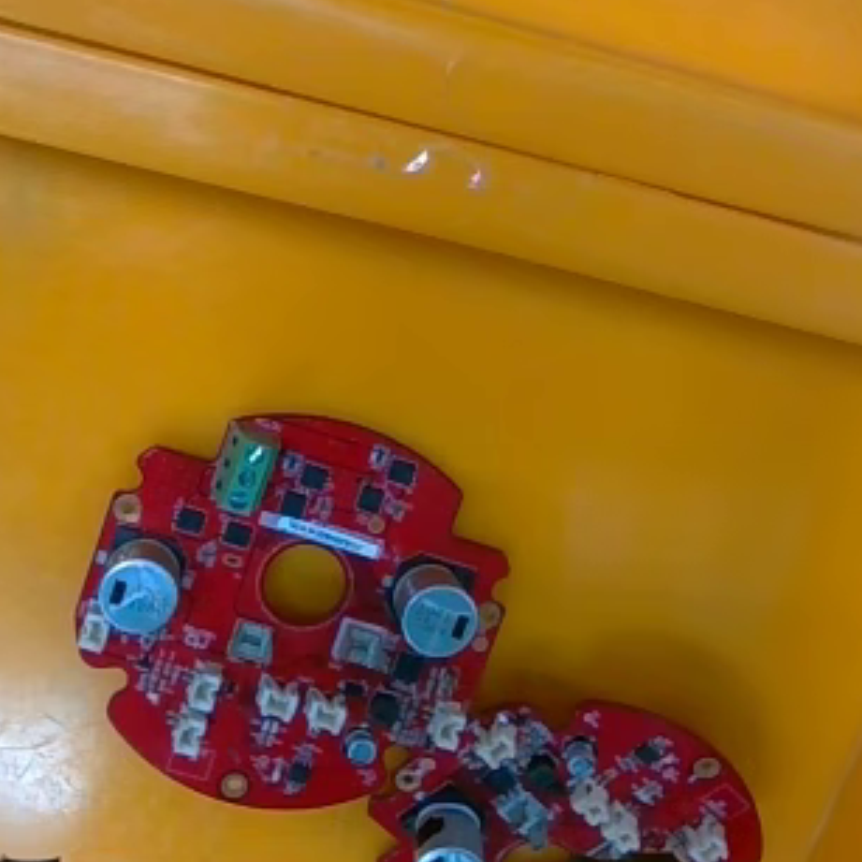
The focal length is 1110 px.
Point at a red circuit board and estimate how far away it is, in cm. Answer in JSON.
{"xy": [380, 515], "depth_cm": 24.4}
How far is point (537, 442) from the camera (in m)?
0.245
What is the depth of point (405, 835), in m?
0.267
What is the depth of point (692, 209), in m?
0.165
